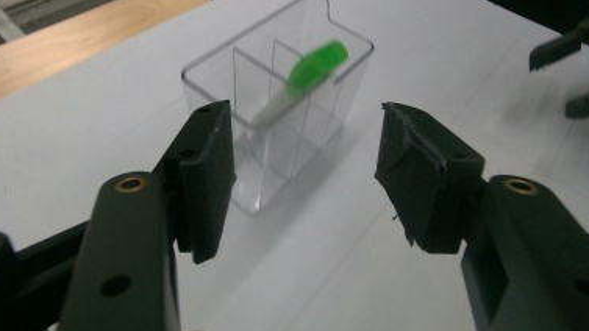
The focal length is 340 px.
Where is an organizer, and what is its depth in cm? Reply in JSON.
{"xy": [239, 74], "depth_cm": 24.8}
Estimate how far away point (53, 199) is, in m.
0.24
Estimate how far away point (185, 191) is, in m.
0.08
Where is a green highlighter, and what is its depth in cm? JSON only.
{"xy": [319, 63], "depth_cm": 23.8}
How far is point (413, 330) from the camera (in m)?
0.22
